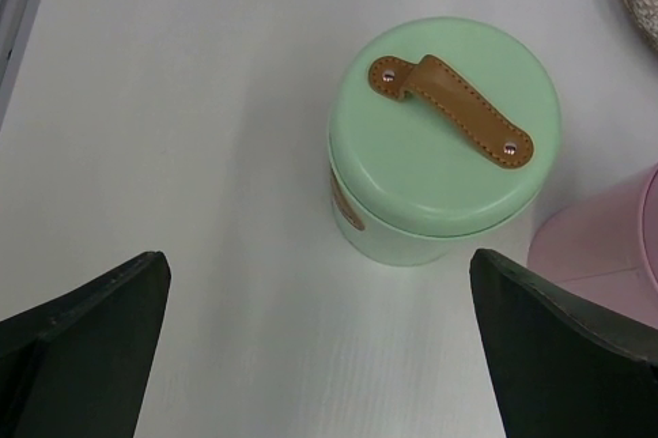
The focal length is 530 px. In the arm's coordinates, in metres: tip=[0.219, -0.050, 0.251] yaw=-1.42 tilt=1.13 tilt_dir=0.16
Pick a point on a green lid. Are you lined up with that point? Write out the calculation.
Green lid: at (408, 165)
Where the gripper would land if lowered straight down: (323, 311)
Offset right in the picture ≈ 0.039 m
Offset up in the picture ≈ 0.055 m
Picture right, in the arm's axes = (cos(yaw), sin(yaw)) = (cos(-1.42), sin(-1.42)) = (0.150, -0.989)
Picture up, in the arm's axes = (-sin(yaw), cos(yaw)) = (0.989, 0.150)
Move = offset right × picture right + offset up × picture up = 0.039 × (0.150, -0.989) + 0.055 × (0.989, 0.150) = (0.060, -0.030) m
New position = tip + move = (0.219, -0.050) + (0.060, -0.030) = (0.279, -0.080) m
Length of the move = √(0.060² + (-0.030)²) = 0.067 m
Lined up (within 0.02 m)? 0.067 ≥ 0.02, so no
